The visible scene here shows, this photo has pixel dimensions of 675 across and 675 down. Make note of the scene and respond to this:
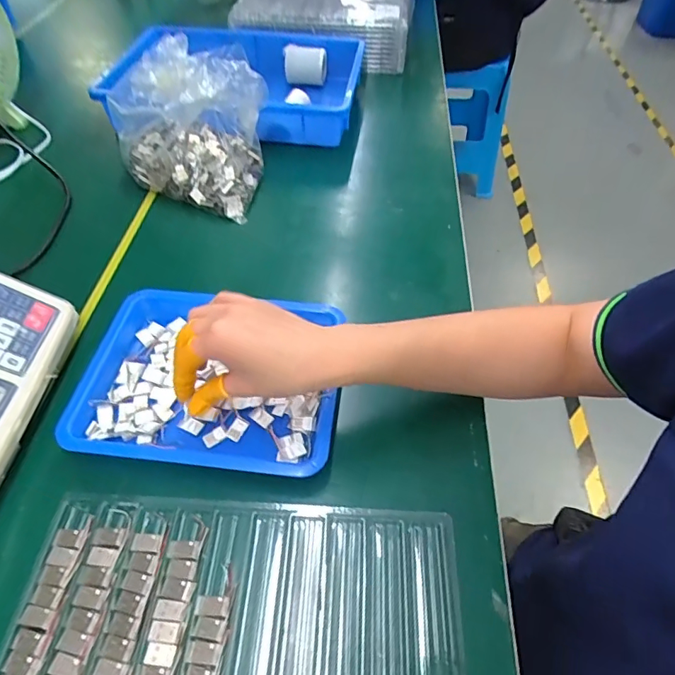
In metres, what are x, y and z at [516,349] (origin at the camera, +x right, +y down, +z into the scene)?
(0.136, 0.009, 0.365)

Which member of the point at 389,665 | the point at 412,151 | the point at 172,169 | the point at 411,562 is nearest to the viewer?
the point at 389,665

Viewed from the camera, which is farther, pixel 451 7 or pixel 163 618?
pixel 451 7

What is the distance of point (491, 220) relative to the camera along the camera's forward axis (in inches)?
69.87

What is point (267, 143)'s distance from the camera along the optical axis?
0.684 meters

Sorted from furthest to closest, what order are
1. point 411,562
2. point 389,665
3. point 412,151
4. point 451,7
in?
point 451,7 > point 412,151 > point 411,562 > point 389,665

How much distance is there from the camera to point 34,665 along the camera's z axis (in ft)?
0.980

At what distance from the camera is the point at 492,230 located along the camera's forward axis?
1.734 metres

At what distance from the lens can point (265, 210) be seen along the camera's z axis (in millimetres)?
610

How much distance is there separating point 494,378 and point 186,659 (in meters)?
0.286

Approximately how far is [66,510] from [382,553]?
23.7cm

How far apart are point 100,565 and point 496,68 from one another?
5.525 feet

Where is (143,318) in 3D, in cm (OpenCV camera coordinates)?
(-19.0, -1.9, 47.3)

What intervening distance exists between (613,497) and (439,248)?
0.925 meters

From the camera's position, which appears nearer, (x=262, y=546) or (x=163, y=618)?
(x=163, y=618)

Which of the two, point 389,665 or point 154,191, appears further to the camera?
point 154,191

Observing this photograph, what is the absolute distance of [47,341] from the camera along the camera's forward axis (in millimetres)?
424

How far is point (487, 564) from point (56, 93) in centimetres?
119.8

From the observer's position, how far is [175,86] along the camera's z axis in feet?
1.871

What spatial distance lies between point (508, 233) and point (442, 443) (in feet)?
4.911

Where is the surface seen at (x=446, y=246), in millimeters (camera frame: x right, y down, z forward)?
(128, -107, 565)

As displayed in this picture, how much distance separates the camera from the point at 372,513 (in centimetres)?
36.5

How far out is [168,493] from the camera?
371 millimetres
